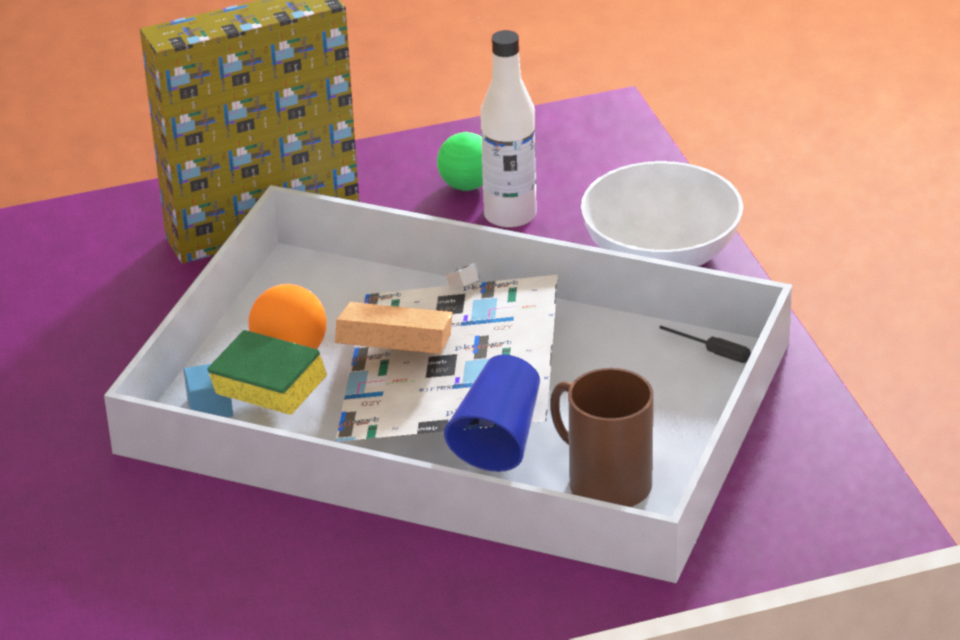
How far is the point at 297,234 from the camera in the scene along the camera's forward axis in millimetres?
2934

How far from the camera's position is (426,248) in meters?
2.877

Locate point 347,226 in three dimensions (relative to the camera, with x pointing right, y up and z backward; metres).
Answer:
(-0.147, 0.104, -2.900)

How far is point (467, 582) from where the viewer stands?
8.171 feet

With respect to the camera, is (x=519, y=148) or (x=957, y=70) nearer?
(x=519, y=148)

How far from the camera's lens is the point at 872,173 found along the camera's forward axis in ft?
14.312

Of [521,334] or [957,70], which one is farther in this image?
[957,70]

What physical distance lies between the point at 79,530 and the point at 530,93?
7.129 feet

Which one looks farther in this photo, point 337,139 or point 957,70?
point 957,70

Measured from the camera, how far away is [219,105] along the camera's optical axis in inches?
111.59

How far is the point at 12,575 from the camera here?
8.262 ft

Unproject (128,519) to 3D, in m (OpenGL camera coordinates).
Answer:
(-0.347, -0.197, -2.579)

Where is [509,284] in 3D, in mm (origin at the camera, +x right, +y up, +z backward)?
(32, 38, -2801)

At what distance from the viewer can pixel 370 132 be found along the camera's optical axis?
451.2cm

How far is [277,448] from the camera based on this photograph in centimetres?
257.2

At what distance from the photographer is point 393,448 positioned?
8.697ft

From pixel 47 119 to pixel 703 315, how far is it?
2.076m

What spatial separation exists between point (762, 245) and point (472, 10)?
910mm

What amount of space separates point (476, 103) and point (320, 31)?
1751mm

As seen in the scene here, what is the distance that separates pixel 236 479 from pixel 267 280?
342mm

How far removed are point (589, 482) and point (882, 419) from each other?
1.376 m

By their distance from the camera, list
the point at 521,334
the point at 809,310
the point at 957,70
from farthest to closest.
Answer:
the point at 957,70, the point at 809,310, the point at 521,334

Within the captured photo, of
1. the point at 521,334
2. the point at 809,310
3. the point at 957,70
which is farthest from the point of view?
the point at 957,70
